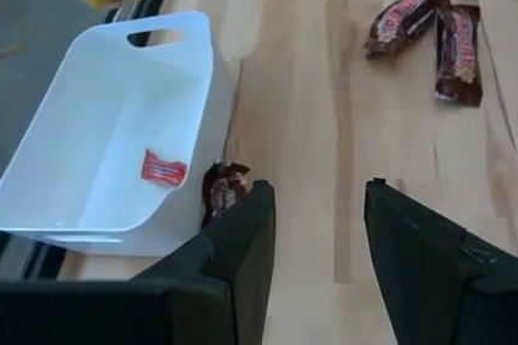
### Which of the red candy bar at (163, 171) or the dark brown candy at (405, 20) sits with a smaller gap to the image's upper border?
A. the dark brown candy
B. the red candy bar
A

### Suppose the gripper picks items starting from the bottom of the frame and working up. Which of the dark brown candy at (405, 20) or the red candy bar does it pick second?
A. the red candy bar
B. the dark brown candy
B

### If the camera were centred on the red candy bar and should pan to centre the dark brown candy at (405, 20), which pan direction would be an error, left or right?
A. right
B. left
B

### If you trim the photo inward from its right edge, which gets cut off first, the dark brown candy at (405, 20) or the red candy bar?
A. the red candy bar
B. the dark brown candy
B

